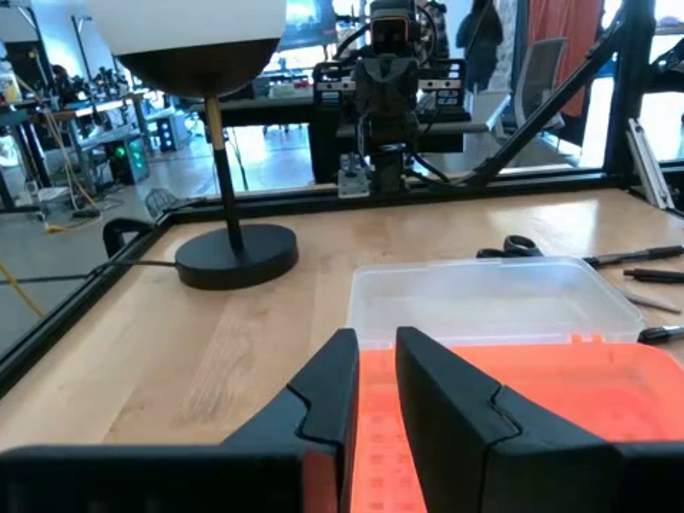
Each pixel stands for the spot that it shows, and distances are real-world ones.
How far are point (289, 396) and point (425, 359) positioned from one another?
28 mm

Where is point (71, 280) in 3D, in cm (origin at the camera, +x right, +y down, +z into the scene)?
(-167.0, 14.6, 279.2)

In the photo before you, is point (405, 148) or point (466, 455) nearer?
point (466, 455)

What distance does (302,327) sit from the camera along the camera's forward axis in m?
0.442

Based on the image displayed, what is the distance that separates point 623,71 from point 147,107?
5.348 m

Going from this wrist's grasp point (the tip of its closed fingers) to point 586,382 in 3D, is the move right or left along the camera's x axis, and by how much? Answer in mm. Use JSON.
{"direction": "right", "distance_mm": 167}

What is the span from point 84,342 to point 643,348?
0.482 metres

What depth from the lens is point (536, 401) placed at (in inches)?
12.49

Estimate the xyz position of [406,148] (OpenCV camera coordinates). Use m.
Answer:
(0.103, -0.171, 0.741)

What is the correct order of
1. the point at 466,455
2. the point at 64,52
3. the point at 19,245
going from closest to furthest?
the point at 466,455 → the point at 19,245 → the point at 64,52

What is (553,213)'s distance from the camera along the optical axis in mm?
664

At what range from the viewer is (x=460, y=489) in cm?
6.8

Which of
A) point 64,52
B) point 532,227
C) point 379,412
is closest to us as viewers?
point 379,412

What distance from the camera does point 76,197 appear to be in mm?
4277

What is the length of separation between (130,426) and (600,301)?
0.420m

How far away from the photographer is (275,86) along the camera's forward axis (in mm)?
1310

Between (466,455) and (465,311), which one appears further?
(465,311)

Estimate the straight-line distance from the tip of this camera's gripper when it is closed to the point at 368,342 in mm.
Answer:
291

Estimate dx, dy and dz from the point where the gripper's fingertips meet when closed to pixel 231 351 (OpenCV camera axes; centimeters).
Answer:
(-10.7, 6.5, 30.4)

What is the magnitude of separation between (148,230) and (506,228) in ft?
1.714

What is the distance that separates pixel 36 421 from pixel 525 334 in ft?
1.316

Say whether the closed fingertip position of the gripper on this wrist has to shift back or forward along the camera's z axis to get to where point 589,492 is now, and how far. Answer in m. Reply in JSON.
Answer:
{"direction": "back", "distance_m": 0.070}

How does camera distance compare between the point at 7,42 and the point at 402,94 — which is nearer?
the point at 402,94

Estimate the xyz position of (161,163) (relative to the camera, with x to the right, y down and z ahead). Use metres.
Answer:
(-1.970, -1.018, 4.987)

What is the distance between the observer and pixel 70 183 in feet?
14.011

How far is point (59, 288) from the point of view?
8.861ft

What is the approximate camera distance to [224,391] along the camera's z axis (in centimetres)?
36.4
